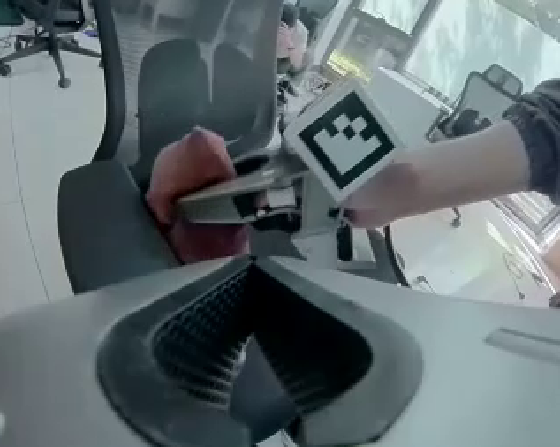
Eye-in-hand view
> Taking the spot at pixel 331,283 as the closer one, how much farther is the spot at pixel 290,202? In centimeters, please.
11
> Quick one: how much further out is the spot at pixel 477,250 than the spot at pixel 331,128? In centimeters, please.
173
> Estimate the camera's range to the spot at pixel 334,105. In centimeters, please.
16
> Say how far the spot at pixel 290,202 is from the spot at pixel 334,105. In centimeters, please.
8
> Figure out whether the spot at pixel 384,152 or the spot at pixel 80,29 is nearer the camera.
spot at pixel 384,152
> Roughly how far is the spot at pixel 477,250 from the spot at pixel 384,152 in the actual scene? In centimeters, please.
226
> I want to know how far the spot at pixel 80,29 is from the spot at pixel 331,283. In centimeters, please.
168
